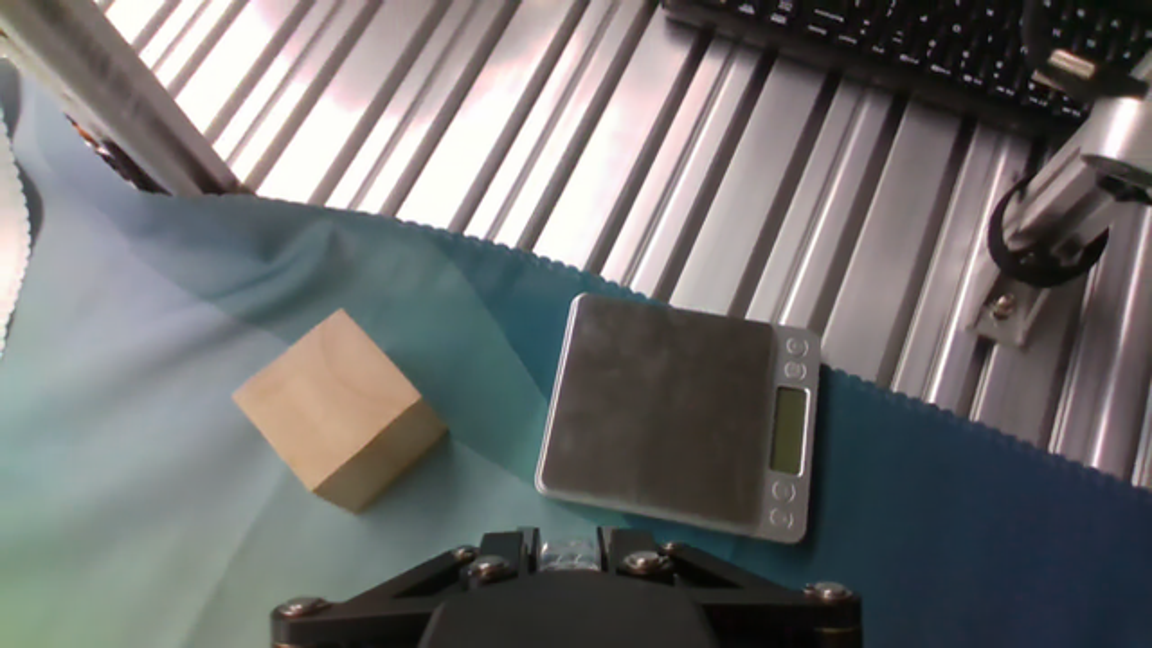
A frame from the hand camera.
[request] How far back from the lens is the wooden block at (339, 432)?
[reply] I'd say 13.6 in.
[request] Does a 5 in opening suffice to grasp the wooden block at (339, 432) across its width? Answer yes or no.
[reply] yes
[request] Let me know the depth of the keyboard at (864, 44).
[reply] That's 18.0 in.
